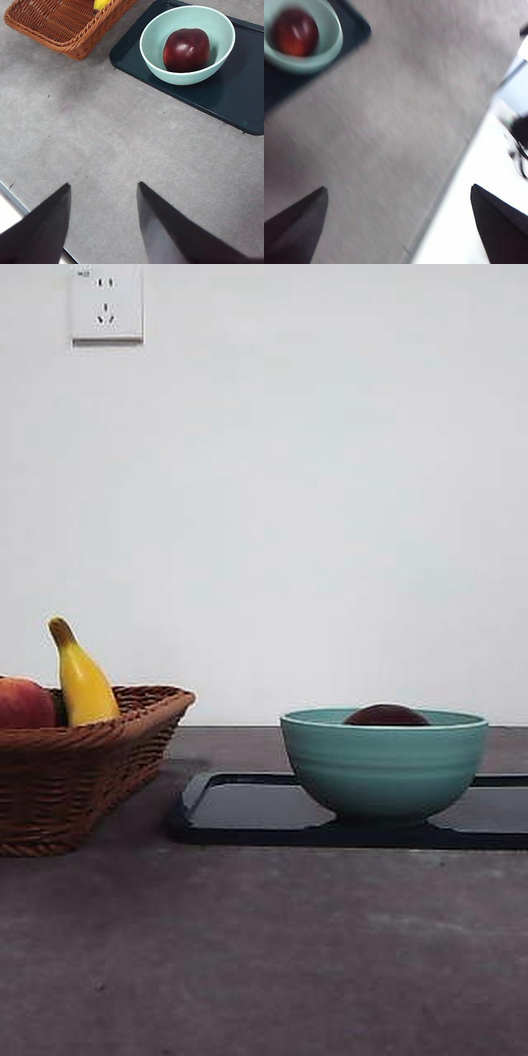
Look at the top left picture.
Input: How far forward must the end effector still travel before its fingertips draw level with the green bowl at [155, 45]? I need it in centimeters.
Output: It's 29 cm.
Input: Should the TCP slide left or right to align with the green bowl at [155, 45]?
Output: Right, no doubt.
